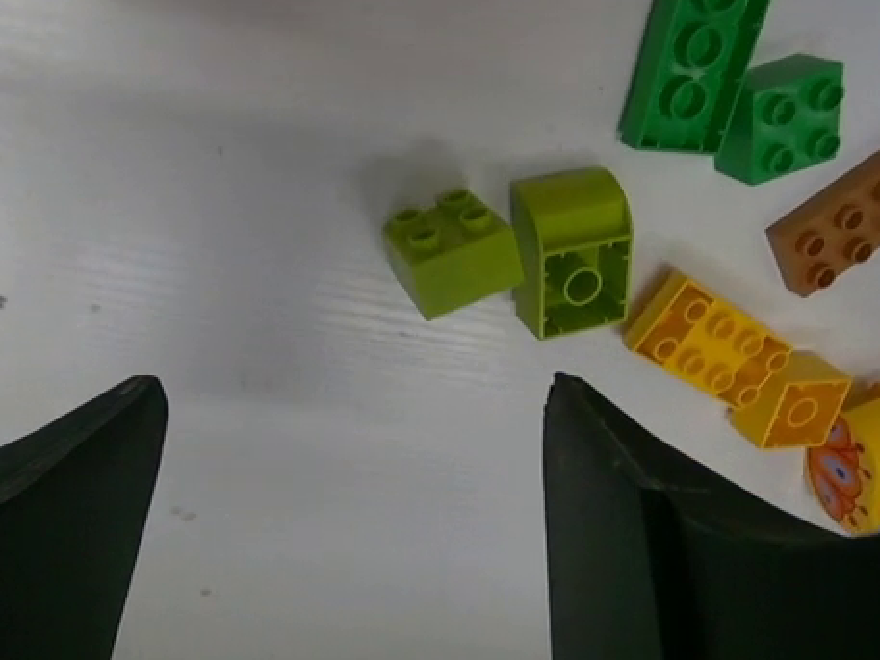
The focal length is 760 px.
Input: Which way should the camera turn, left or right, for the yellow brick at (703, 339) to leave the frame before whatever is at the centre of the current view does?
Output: Left
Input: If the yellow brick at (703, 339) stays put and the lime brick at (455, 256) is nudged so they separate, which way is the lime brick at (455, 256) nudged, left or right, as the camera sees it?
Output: Left
